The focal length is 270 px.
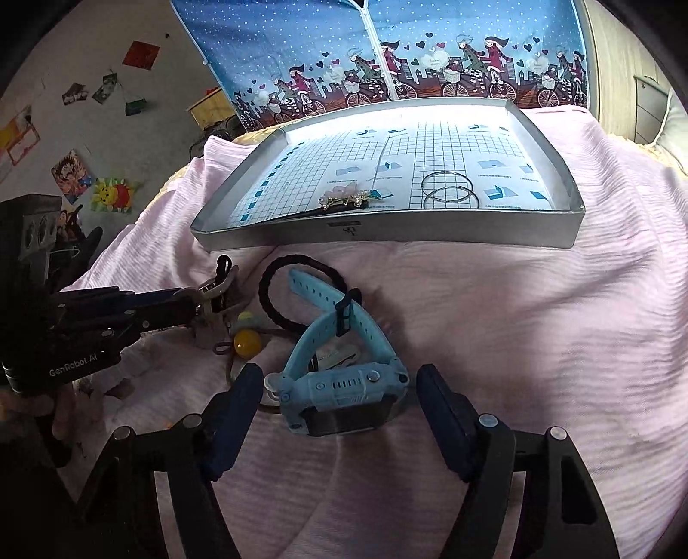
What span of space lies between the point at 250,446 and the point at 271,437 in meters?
0.01

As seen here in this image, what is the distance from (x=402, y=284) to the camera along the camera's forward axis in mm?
153

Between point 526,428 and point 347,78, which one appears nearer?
point 526,428

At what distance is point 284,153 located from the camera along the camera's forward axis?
343 mm

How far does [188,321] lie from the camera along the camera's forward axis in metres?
0.16

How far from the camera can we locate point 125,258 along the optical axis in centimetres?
27.1

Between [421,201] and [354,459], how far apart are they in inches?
7.17

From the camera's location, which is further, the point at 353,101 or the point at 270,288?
the point at 353,101

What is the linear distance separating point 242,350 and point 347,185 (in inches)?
6.93

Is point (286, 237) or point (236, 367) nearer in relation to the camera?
point (236, 367)

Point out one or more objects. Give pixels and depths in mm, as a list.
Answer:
- hairpin [348,199]: 212 mm
- blue watch [344,395]: 93 mm
- pink sheet [516,344]: 105 mm

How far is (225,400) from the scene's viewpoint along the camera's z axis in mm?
82

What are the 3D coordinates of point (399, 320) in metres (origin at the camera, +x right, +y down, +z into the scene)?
(0.032, 0.011, 0.138)

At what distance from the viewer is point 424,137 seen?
25.0 centimetres

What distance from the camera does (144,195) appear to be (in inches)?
61.08

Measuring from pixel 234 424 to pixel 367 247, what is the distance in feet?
0.46

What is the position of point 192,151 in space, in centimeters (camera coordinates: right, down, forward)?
(-82.8, -83.2, 114.6)

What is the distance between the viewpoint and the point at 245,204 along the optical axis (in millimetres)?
290
